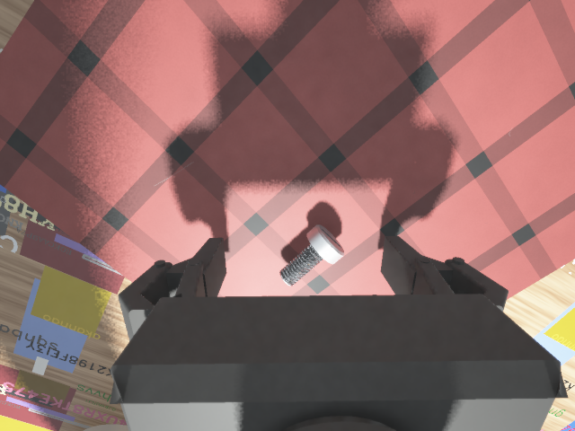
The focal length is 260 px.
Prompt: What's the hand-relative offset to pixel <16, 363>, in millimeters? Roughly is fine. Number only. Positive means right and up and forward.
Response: [-210, -96, 13]

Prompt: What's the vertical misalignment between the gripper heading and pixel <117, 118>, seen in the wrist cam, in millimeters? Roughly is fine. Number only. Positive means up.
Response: 74

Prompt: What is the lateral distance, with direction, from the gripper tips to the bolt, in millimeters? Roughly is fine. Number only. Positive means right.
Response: 4

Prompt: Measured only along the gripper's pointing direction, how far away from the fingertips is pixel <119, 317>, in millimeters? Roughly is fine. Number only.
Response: 13

